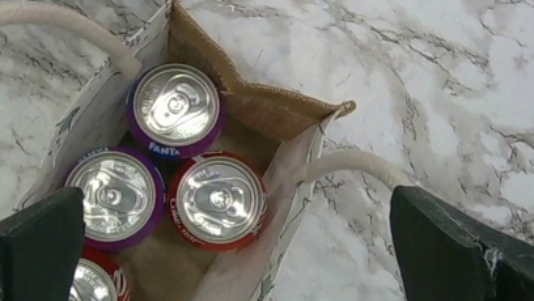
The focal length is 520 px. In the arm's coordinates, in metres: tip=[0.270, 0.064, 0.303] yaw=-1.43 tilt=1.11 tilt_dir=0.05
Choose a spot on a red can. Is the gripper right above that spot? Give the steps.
Red can: pixel (216, 198)
Going straight down, the gripper lands at: (196, 223)
Gap right in the picture ≈ 0.012 m
Gap up in the picture ≈ 0.014 m
Picture right, in the arm's axes = (cos(yaw), sin(yaw)) = (cos(-1.43), sin(-1.43)) = (0.140, -0.990)
Picture up, in the arm's axes = (-sin(yaw), cos(yaw)) = (0.990, 0.140)
Move = gap right · picture right + gap up · picture up = 0.012 · (0.140, -0.990) + 0.014 · (0.990, 0.140) = (0.016, -0.010) m
Goal = tip + move = (0.270, 0.064) + (0.016, -0.010) = (0.286, 0.054) m
Distance to move = √(0.016² + (-0.010)²) = 0.019 m
Lined up (within 0.02 m)? 0.019 < 0.02, so yes
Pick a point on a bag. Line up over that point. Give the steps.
Bag: pixel (278, 130)
Going straight down, the gripper lands at: (196, 223)
Gap right in the picture ≈ 0.065 m
Gap up in the picture ≈ 0.071 m
Picture right, in the arm's axes = (cos(yaw), sin(yaw)) = (cos(-1.43), sin(-1.43)) = (0.140, -0.990)
Picture up, in the arm's axes = (-sin(yaw), cos(yaw)) = (0.990, 0.140)
Move = gap right · picture right + gap up · picture up = 0.065 · (0.140, -0.990) + 0.071 · (0.990, 0.140) = (0.079, -0.054) m
Goal = tip + move = (0.270, 0.064) + (0.079, -0.054) = (0.349, 0.010) m
Distance to move = √(0.079² + (-0.054)²) = 0.096 m
Lined up before moving (within 0.02 m)? 0.096 ≥ 0.02, so no
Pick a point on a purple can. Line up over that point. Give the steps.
Purple can: pixel (121, 182)
Going straight down, the gripper lands at: (196, 223)
Gap right in the picture ≈ -0.045 m
Gap up in the picture ≈ 0.024 m
Picture right, in the arm's axes = (cos(yaw), sin(yaw)) = (cos(-1.43), sin(-1.43)) = (0.140, -0.990)
Picture up, in the arm's axes = (-sin(yaw), cos(yaw)) = (0.990, 0.140)
Move = gap right · picture right + gap up · picture up = -0.045 · (0.140, -0.990) + 0.024 · (0.990, 0.140) = (0.017, 0.048) m
Goal = tip + move = (0.270, 0.064) + (0.017, 0.048) = (0.287, 0.112) m
Distance to move = √(0.017² + 0.048²) = 0.051 m
Lined up before moving (within 0.02 m)? 0.051 ≥ 0.02, so no
